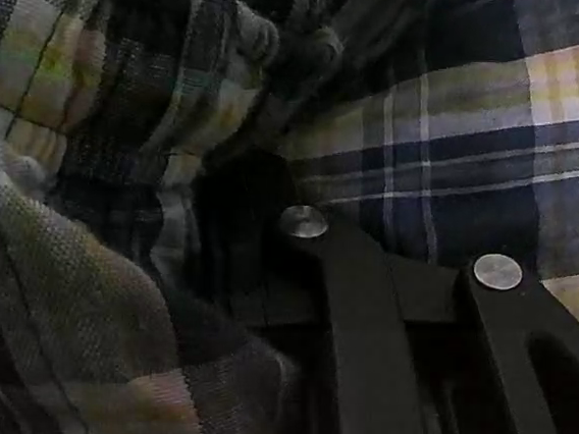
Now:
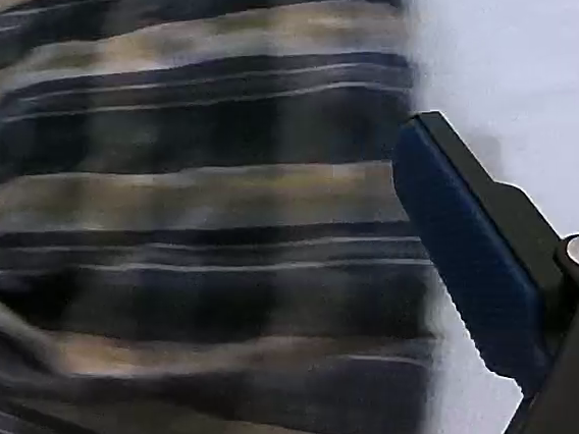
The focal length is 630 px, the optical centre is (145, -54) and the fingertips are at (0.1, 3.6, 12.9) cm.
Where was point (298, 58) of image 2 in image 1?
out of view
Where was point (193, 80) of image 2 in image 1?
out of view
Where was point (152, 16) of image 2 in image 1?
[577, 25]
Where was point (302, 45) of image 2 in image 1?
out of view
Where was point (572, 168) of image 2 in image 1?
out of view
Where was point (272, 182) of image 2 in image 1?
out of view
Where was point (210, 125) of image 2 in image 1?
out of view
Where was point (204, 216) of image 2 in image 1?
out of view
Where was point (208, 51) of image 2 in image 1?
out of view
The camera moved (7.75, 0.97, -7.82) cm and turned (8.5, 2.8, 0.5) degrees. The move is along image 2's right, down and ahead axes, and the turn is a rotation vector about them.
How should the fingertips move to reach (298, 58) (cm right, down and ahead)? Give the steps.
Same point in image 1: out of view, so can't triangulate
Estimated depth ~ 15.5 cm
Right of the camera = (x - centre x) * depth / focal length = (298 - 145) * 15.5 / 630 = 3.8 cm
Down from the camera = (y - centre y) * depth / focal length = (58 - (-54)) * 15.5 / 630 = 2.8 cm
Offset = (right, down, depth) - fingertips = (3.8, 2.8, 15.5) - (0.1, 3.6, 12.9) = (3.7, -0.8, 2.6) cm
Between the fingers? no
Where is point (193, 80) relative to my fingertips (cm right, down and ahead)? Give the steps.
Same point in image 1: out of view, so can't triangulate
Estimated depth ~ 15.8 cm
Right of the camera = (x - centre x) * depth / focal length = (193 - 145) * 15.8 / 630 = 1.2 cm
Down from the camera = (y - centre y) * depth / focal length = (80 - (-54)) * 15.8 / 630 = 3.4 cm
Offset = (right, down, depth) - fingertips = (1.2, 3.4, 15.8) - (0.1, 3.6, 12.9) = (1.1, -0.2, 2.9) cm
Between the fingers? no
